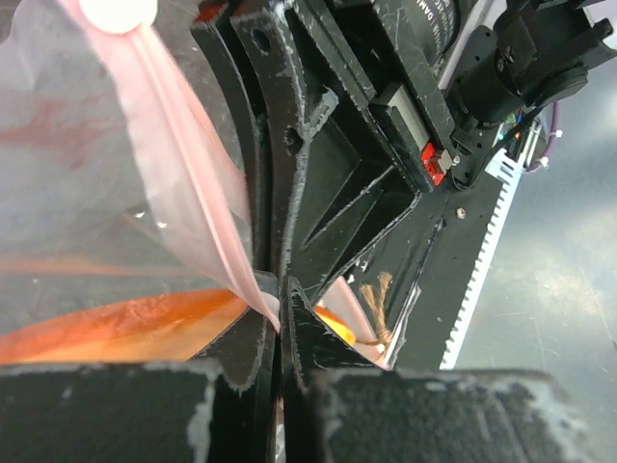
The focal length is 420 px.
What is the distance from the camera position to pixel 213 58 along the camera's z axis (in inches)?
5.92

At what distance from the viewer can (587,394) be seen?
0.43 metres

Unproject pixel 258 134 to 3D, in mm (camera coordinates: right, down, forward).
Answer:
(-19, -36, 156)

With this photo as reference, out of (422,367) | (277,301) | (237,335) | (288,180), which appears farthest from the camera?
(422,367)

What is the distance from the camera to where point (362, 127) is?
0.498ft

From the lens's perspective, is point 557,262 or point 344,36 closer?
point 344,36

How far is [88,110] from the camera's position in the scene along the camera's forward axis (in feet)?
1.10

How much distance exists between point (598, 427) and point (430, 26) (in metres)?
0.46

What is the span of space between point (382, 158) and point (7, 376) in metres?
0.15

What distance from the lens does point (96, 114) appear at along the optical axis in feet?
1.11

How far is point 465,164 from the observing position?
0.44 metres

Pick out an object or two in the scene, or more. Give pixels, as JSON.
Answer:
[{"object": "pink zipper", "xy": [178, 164]}]

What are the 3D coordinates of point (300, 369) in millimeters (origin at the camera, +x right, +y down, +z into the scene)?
(-2, 24, 73)

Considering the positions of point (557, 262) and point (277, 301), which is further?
point (557, 262)

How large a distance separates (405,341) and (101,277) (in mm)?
264

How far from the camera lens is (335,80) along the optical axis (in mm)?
135

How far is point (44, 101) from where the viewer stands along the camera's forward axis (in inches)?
12.84

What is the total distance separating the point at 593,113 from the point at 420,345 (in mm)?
382
